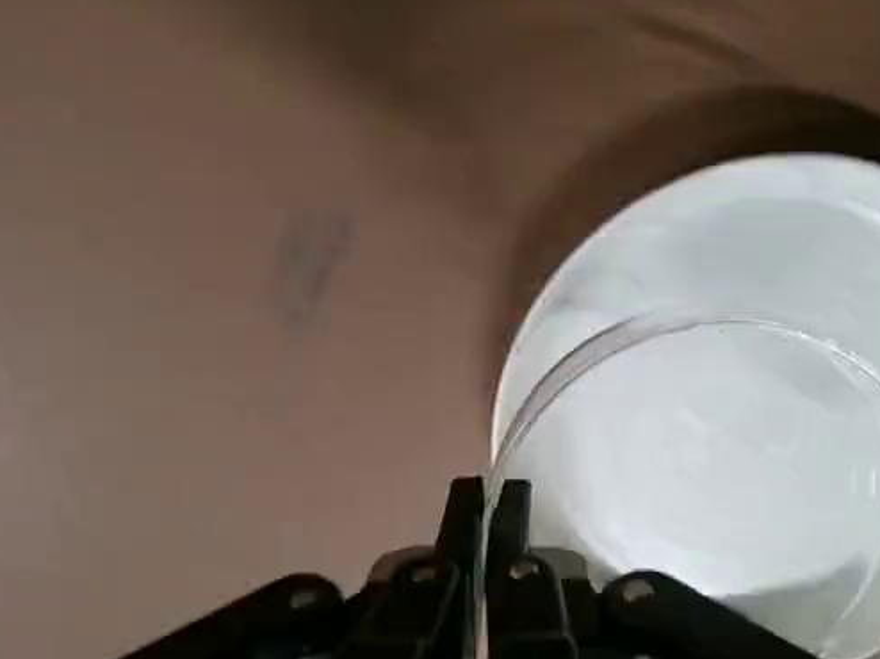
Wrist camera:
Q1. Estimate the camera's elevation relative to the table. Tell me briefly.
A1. It's 0.219 m up.

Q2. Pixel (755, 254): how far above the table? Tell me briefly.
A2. It's 0.000 m up.

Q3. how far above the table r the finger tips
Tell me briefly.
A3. I'd estimate 0.078 m.

